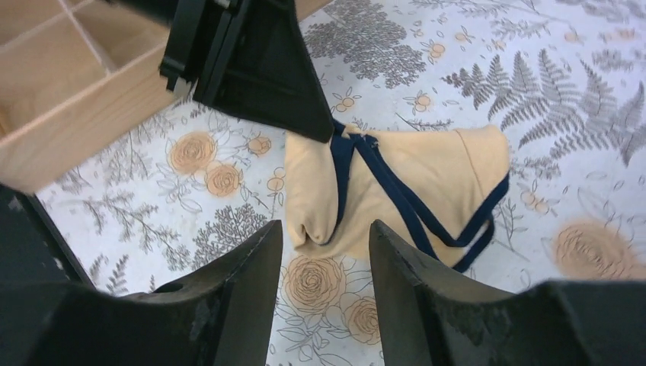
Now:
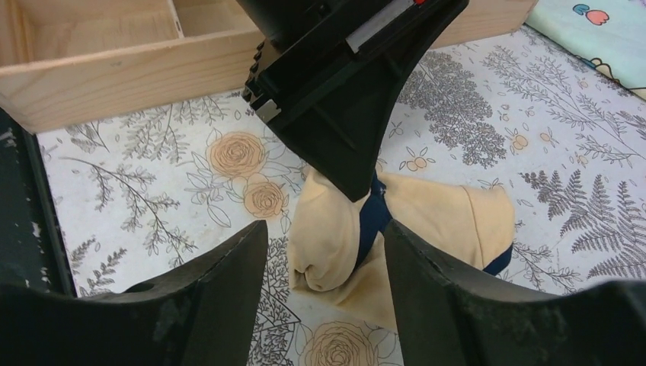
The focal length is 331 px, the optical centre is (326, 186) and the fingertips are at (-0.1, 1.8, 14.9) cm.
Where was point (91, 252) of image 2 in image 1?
[103, 265]
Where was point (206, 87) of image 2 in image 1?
[151, 107]
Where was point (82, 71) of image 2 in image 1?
[44, 130]
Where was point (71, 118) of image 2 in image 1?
[56, 171]
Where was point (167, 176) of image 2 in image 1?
[142, 189]
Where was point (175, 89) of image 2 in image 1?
[126, 118]
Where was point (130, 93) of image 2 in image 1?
[91, 134]
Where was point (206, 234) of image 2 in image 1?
[184, 222]
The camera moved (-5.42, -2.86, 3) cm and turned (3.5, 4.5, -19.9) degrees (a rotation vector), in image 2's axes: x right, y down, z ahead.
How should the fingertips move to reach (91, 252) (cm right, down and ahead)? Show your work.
In image 1: (103, 265)
Lens distortion: small
Without the rotation = (103, 265) rotated by (-3.5, -4.5, 19.9) degrees = (42, 200)
Shift in y = 200 - 252 = -52 px
Pixels from centre = 200 - 186 = 14 px
Depth = (focal length * move down - pixels from centre * move ahead) / shift = (331 * (-2.86) - 14 * 3) / (-52) = (-946.66 - 42) / (-52) = -988.66 / (-52) = 19.0 cm
Right of the camera ~ -13.7 cm
Down from the camera ~ 3.8 cm
Offset = (right, down, depth) - fingertips = (-13.7, 3.8, 19.0) - (-0.1, 1.8, 14.9) = (-13.6, 2.0, 4.1) cm
If I closed now, would that point be between the fingertips? no
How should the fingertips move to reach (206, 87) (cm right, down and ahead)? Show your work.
In image 1: (151, 107)
Lens distortion: small
Without the rotation = (151, 107) rotated by (-3.5, -4.5, 19.9) degrees = (156, 65)
Shift in x = 156 - 206 = -50 px
Pixels from centre = 156 - 326 = -170 px
Depth = (focal length * move right - pixels from centre * move ahead) / shift = (331 * (-5.42) - (-170) * 3) / (-50) = (-1794.02 - (-510)) / (-50) = -1284.02 / (-50) = 25.7 cm
Right of the camera ~ -9.4 cm
Down from the camera ~ -7.8 cm
Offset = (right, down, depth) - fingertips = (-9.4, -7.8, 25.7) - (-0.1, 1.8, 14.9) = (-9.3, -9.6, 10.8) cm
If I closed now, would that point be between the fingertips? no
